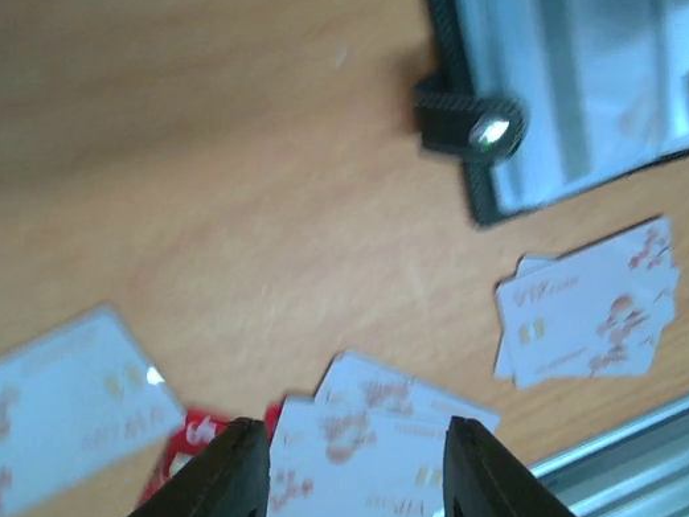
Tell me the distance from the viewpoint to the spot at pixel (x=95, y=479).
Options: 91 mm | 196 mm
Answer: 196 mm
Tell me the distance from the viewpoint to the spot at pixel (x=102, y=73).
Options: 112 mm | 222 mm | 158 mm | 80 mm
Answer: 158 mm
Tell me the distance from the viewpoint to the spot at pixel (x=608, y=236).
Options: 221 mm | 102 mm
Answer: 221 mm
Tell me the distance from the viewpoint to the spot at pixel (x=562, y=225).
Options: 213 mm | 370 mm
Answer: 213 mm
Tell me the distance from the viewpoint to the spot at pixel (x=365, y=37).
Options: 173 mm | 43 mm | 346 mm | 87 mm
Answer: 173 mm
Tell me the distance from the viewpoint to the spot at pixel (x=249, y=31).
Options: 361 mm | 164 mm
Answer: 164 mm
